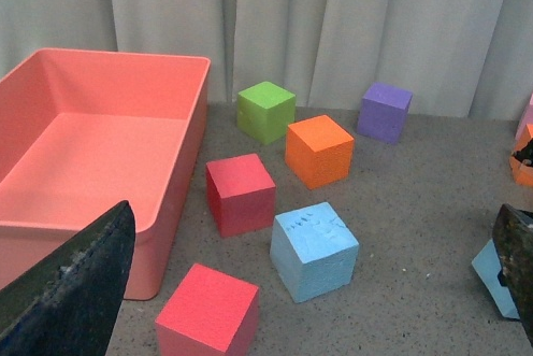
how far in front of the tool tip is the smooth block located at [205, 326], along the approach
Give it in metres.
0.124 m
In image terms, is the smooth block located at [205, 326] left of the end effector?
yes
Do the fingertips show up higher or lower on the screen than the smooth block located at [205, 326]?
higher
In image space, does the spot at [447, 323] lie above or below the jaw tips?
below
